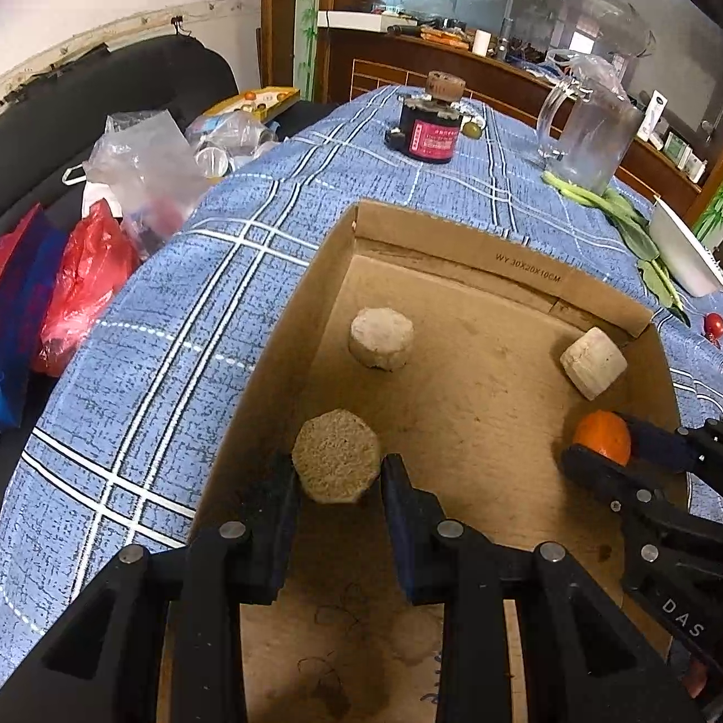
Tell me how wide the rounded pale chunk at (335, 447) is. Roughly is fine.
=> 3 cm
Who's farther from the camera here, the rounded pale chunk at (335, 447) or the cardboard tray?
1: the rounded pale chunk
2: the cardboard tray
=> 2
Based on this photo, what's the distance between the cardboard tray at (483, 407) and the rounded pale chunk at (335, 447)?
1: 5 cm
2: 8 cm
3: 3 cm
4: 2 cm
=> 2
